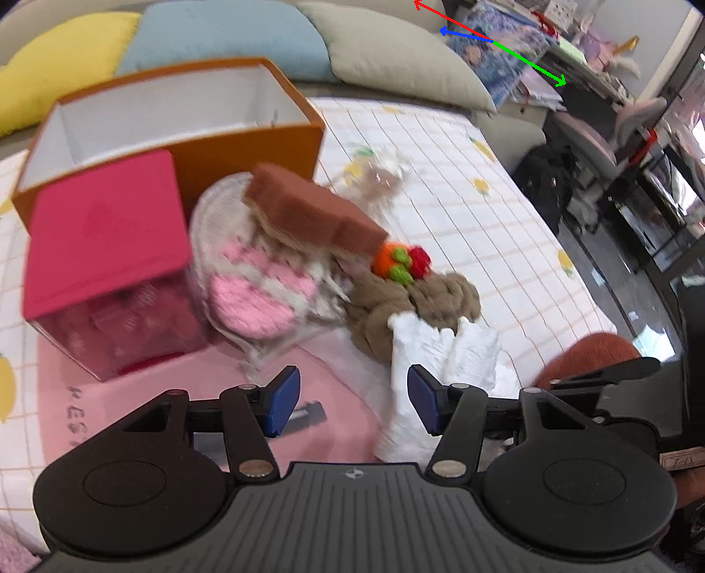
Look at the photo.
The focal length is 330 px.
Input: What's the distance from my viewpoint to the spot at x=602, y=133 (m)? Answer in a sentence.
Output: The distance from the camera to the spot at x=602, y=133 is 1.246 metres.
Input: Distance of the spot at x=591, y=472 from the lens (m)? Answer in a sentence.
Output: Relative to the camera, the spot at x=591, y=472 sits at a depth of 0.048 metres.
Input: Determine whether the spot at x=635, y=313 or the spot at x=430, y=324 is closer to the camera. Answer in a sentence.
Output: Between the spot at x=635, y=313 and the spot at x=430, y=324, the one that comes first in depth is the spot at x=430, y=324.
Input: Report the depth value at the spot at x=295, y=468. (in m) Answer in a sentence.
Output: From where the picture was taken, the spot at x=295, y=468 is about 0.060 metres away.
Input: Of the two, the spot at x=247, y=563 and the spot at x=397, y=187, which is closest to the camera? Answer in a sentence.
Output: In the depth comparison of the spot at x=247, y=563 and the spot at x=397, y=187, the closer one is the spot at x=247, y=563.
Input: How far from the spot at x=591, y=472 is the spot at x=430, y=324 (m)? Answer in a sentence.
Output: The real-world distance between the spot at x=430, y=324 and the spot at x=591, y=472 is approximately 0.222 metres.
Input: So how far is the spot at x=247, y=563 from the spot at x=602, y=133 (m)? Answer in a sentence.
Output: The 3D distance between the spot at x=247, y=563 and the spot at x=602, y=133 comes to 2.045 metres.
